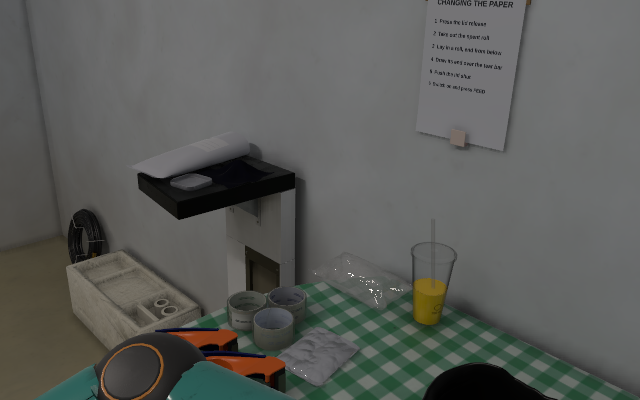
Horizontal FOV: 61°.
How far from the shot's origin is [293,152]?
5.003 ft

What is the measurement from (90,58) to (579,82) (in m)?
2.09

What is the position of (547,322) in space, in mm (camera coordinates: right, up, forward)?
(456, -246, 1081)

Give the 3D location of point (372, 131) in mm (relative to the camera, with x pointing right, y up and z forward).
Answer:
(126, 164, 1295)

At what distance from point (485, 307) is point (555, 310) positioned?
0.16 meters

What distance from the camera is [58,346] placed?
226.4 cm

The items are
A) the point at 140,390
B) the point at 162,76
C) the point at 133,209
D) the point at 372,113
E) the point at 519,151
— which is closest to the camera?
the point at 140,390

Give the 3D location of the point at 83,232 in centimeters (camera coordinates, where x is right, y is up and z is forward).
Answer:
(-131.0, -18.0, 298.6)

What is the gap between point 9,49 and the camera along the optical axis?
9.176 ft

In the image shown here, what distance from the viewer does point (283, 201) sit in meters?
1.49

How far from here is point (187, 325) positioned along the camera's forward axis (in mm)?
1133

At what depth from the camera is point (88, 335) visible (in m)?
2.34

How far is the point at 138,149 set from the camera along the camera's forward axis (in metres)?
2.24

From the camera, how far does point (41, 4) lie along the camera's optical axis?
8.648 feet

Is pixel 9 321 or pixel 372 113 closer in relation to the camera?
pixel 372 113

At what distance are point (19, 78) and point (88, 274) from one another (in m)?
1.20

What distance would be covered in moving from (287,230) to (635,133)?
0.91m

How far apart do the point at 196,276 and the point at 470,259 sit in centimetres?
126.9

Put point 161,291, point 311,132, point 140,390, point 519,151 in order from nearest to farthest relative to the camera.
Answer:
point 140,390
point 519,151
point 311,132
point 161,291

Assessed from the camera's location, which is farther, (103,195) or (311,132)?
(103,195)

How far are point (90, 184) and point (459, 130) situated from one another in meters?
2.18

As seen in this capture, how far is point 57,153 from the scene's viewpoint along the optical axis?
2987 mm
